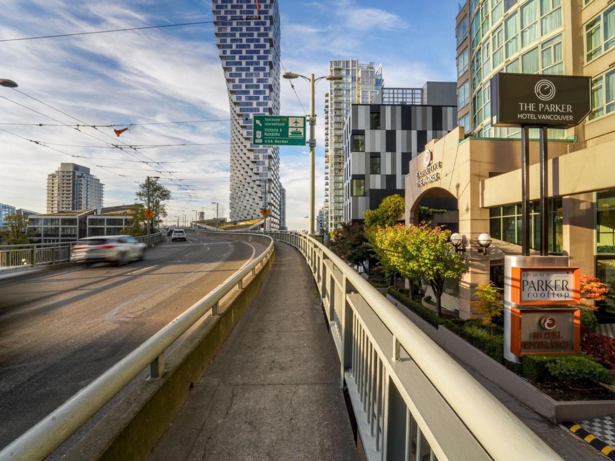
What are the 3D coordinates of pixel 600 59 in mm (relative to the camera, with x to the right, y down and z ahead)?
(13740, -8036, 15308)

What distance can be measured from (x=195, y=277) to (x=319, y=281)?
21.9ft

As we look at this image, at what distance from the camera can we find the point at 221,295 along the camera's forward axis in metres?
5.22

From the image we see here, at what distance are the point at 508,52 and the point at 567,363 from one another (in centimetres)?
1923

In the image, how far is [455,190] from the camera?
16.7 metres

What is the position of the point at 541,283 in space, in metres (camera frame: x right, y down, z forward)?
(7.48, 1.70, 10.44)

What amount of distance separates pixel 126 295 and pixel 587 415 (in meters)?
13.5

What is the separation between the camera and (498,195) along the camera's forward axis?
14.3 metres

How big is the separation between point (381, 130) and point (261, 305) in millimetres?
43431

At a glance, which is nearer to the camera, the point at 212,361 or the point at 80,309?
the point at 212,361

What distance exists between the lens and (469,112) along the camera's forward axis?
3123 centimetres

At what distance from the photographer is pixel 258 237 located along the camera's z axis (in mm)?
41333

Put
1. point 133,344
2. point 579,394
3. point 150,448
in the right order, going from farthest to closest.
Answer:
1. point 579,394
2. point 133,344
3. point 150,448

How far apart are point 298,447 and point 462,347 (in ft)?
44.5

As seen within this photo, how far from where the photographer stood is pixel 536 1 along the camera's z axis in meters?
18.2

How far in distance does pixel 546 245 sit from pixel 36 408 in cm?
1376

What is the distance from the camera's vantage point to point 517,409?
10.4 meters

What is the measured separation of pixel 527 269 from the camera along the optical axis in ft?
34.1

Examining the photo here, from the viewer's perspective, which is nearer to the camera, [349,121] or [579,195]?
[579,195]

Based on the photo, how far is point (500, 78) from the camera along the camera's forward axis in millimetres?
11689

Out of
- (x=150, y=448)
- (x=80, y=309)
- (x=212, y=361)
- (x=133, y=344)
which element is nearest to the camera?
(x=150, y=448)

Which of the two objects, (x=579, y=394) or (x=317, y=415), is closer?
(x=317, y=415)

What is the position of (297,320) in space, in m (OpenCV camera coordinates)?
(-0.18, 1.73, 6.30)
